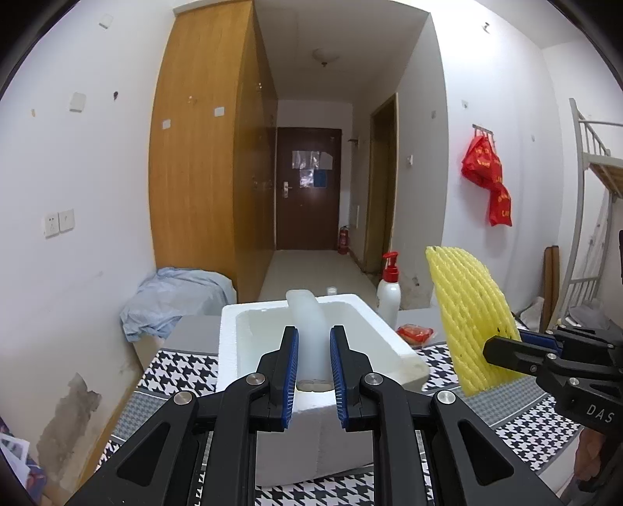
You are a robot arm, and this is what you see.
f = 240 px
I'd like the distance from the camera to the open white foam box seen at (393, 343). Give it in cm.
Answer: 22.4 cm.
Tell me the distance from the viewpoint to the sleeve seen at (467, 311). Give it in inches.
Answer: Its depth is about 5.3 in.
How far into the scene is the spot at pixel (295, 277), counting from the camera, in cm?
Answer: About 286.1 cm.
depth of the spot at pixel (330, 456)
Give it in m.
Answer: Looks like 0.183 m.
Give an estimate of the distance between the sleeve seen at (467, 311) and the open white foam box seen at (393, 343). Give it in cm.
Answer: I'd say 10.3 cm.
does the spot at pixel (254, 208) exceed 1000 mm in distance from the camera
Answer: yes
